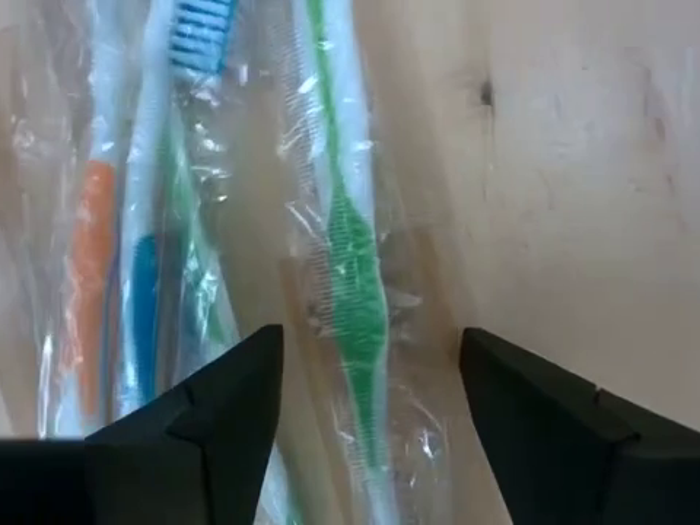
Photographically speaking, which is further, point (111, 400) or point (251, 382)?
point (111, 400)

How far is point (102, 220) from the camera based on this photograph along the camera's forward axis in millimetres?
111

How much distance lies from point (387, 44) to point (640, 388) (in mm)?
94

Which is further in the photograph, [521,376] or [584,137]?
[584,137]

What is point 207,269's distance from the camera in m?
0.11

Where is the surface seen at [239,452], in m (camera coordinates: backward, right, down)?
(-0.072, -0.017, 0.029)

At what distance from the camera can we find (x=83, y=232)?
0.11m

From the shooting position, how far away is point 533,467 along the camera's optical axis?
7.7 centimetres

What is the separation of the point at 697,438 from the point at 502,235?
53 mm

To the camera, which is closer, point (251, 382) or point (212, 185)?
point (251, 382)

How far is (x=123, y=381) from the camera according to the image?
0.368 ft

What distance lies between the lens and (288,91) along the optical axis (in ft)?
0.35

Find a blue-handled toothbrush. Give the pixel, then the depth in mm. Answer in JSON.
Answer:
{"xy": [148, 315], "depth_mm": 110}

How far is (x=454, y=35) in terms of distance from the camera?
102 millimetres

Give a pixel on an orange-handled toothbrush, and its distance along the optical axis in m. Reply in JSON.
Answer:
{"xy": [89, 277], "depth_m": 0.112}

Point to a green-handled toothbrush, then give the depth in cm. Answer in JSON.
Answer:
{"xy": [352, 277], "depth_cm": 10.6}

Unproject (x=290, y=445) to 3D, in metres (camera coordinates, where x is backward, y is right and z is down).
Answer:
(-0.116, -0.015, 0.045)

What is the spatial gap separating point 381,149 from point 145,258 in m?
0.06

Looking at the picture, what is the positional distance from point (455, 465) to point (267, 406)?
52mm

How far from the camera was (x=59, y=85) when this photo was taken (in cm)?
11.3
